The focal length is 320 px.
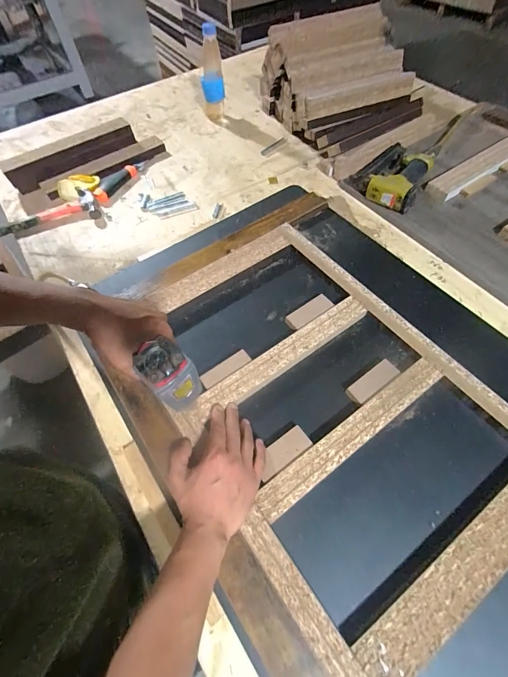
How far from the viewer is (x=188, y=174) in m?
0.795

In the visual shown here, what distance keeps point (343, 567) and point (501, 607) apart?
0.171m

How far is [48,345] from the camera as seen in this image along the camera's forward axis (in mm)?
1335

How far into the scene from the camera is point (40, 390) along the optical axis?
1.371 meters

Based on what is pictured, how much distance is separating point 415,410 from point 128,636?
40.3 centimetres

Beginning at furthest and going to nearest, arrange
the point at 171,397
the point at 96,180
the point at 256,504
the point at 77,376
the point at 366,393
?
the point at 96,180 → the point at 77,376 → the point at 366,393 → the point at 256,504 → the point at 171,397

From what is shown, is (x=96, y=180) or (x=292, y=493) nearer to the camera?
(x=292, y=493)

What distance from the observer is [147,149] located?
819mm

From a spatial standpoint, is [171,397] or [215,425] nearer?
[171,397]

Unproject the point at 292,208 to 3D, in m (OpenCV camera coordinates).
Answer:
(0.079, -0.269, 0.662)

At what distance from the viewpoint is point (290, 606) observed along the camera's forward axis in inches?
13.08

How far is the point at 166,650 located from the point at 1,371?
1.425 metres

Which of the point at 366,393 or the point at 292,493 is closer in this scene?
the point at 292,493

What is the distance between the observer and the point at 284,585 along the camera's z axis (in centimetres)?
34.1

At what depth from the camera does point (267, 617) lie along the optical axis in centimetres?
33.0

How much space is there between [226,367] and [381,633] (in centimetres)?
34.1

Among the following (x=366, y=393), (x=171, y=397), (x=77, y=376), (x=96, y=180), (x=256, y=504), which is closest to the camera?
(x=171, y=397)

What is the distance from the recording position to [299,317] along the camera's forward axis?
52.2cm

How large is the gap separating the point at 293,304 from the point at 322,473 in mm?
274

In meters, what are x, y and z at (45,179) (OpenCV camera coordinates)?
(-0.494, -0.375, 0.758)

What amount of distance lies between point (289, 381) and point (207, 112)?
2.783 feet

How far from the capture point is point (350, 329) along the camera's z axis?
519mm

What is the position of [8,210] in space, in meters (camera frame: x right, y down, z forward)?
(-0.574, -0.298, 0.748)
